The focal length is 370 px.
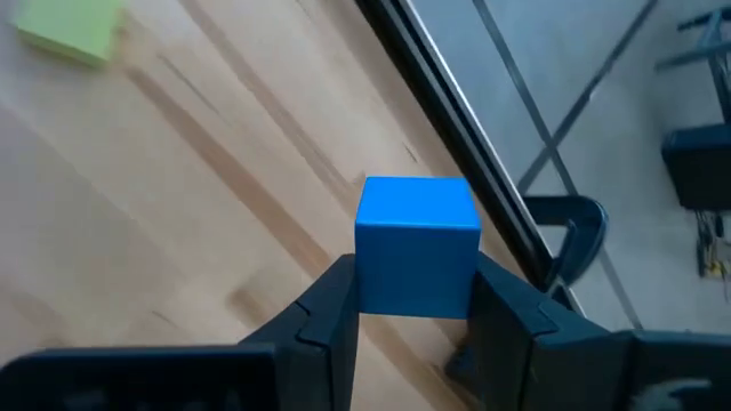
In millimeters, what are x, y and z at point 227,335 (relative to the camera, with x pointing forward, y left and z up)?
(197, 77, -69)

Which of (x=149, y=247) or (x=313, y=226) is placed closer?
(x=149, y=247)

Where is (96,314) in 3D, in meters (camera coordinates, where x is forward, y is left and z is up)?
(0.165, 0.124, -0.049)

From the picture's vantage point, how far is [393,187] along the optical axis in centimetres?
10.7

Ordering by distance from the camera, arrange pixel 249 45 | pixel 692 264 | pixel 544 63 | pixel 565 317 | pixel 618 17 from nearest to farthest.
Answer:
pixel 565 317 → pixel 249 45 → pixel 544 63 → pixel 618 17 → pixel 692 264

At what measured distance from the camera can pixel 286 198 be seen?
21.6 centimetres

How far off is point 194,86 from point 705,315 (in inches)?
172.35

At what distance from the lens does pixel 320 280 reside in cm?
8.7

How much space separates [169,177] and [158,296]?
0.058 m

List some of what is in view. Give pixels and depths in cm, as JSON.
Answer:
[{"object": "blue cube", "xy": [416, 242], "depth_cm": 8.9}]

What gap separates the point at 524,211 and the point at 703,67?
4176 millimetres

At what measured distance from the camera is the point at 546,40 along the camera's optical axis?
196.8cm

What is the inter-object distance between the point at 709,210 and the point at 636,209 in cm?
91.3

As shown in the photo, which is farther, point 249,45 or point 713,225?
point 713,225

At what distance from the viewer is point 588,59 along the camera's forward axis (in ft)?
7.273

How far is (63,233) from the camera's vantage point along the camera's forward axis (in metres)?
0.159

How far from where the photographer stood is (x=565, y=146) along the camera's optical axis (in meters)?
2.055

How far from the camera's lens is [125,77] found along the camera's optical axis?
0.172 meters
